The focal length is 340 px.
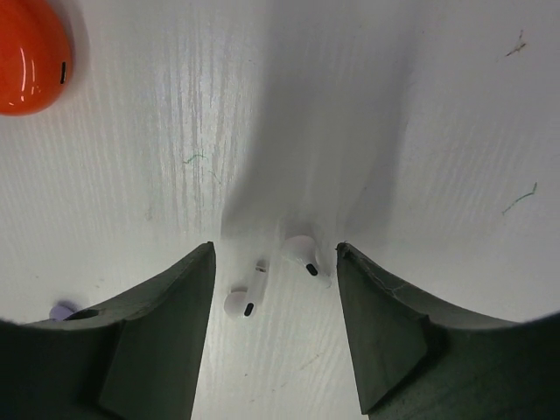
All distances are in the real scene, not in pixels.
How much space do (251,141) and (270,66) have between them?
2.9cm

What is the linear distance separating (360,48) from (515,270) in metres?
0.12

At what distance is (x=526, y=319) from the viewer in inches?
6.61

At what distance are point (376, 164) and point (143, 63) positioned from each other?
0.10m

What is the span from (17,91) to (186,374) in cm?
11.4

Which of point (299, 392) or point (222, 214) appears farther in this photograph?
point (299, 392)

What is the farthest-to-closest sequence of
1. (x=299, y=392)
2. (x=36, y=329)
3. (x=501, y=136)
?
1. (x=299, y=392)
2. (x=501, y=136)
3. (x=36, y=329)

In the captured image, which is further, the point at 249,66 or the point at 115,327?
the point at 249,66

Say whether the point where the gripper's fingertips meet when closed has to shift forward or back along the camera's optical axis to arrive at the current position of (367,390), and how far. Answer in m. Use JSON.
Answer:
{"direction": "back", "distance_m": 0.049}

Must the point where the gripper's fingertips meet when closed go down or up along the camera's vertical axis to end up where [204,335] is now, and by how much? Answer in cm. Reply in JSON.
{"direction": "down", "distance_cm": 2.9}

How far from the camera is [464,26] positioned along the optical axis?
0.374 feet

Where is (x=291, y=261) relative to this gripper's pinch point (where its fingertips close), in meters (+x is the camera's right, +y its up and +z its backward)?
(0.008, -0.007, -0.015)

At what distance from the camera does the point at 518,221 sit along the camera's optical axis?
14.4 cm

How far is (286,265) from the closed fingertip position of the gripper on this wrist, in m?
0.02

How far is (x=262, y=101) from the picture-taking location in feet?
0.43

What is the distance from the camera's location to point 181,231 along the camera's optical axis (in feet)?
0.53

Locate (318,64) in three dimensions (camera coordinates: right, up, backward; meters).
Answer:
(0.014, 0.053, -0.124)

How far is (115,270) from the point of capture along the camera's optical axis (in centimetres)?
17.8

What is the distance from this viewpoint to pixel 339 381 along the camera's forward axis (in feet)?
0.66

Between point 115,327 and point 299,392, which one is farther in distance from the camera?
point 299,392

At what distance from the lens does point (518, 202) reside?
5.53 inches

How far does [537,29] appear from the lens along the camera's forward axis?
0.11 meters

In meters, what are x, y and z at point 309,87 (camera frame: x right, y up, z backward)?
(0.011, 0.046, -0.127)

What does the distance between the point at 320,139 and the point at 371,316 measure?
0.07m

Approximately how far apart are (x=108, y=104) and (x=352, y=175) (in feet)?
0.34

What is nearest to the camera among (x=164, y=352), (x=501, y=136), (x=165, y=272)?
(x=164, y=352)

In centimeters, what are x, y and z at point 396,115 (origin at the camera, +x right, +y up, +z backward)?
(4.4, 3.6, -12.9)
